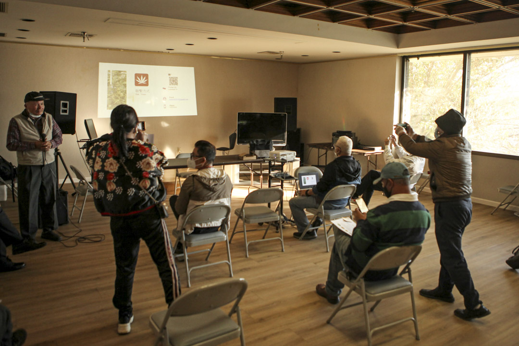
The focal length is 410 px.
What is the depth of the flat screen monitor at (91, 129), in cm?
745.7
